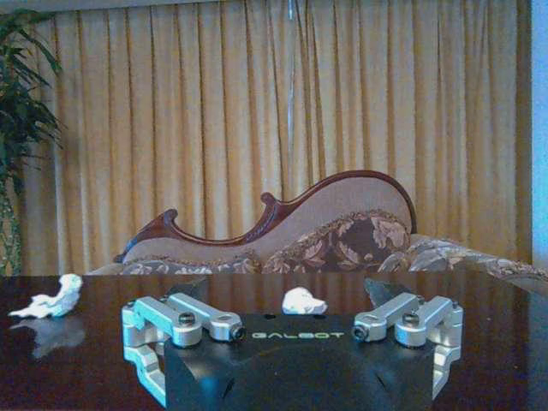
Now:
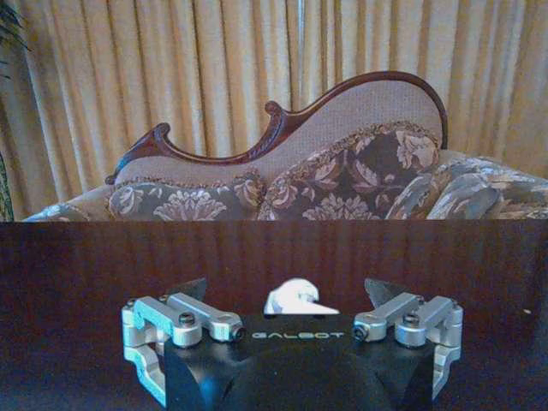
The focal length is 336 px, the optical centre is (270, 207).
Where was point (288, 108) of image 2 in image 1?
[280, 198]
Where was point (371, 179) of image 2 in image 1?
[352, 257]
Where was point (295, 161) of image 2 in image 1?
[287, 243]
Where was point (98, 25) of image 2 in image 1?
[121, 129]
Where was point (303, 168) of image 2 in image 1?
[294, 248]
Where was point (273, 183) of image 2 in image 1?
[268, 261]
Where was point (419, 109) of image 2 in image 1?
[390, 200]
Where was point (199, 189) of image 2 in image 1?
[202, 267]
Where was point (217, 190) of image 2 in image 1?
[218, 267]
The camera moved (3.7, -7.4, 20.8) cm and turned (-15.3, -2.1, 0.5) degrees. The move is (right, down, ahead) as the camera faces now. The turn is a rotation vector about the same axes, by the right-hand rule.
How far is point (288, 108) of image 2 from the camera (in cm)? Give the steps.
Match in image 1: (280, 198)
Lens distortion: small
Corrected for the turn = (280, 198) rotated by (15.3, 2.1, -0.5) degrees = (293, 105)
Disparity in x = 293 - 288 = 5 px, too small to triangulate
Estimated depth ~ 203.4 cm
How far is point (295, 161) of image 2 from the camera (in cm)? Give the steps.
Match in image 1: (287, 243)
Lens distortion: small
Corrected for the turn = (287, 243) rotated by (15.3, 2.1, -0.5) degrees = (300, 152)
Disparity in y = 152 - 161 = -9 px, too small to triangulate
Estimated depth ~ 154.7 cm
